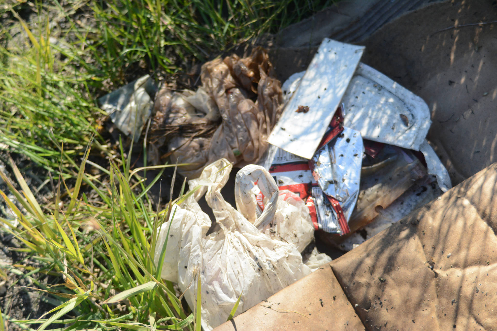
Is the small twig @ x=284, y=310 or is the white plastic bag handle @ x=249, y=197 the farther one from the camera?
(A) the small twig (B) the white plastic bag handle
(B) the white plastic bag handle
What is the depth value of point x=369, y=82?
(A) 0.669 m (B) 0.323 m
(A) 0.669 m
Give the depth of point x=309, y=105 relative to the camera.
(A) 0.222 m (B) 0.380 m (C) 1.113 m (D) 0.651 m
(D) 0.651 m
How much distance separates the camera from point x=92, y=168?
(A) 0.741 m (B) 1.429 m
(A) 0.741 m
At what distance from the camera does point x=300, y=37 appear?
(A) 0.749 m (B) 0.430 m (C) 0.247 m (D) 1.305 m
(A) 0.749 m
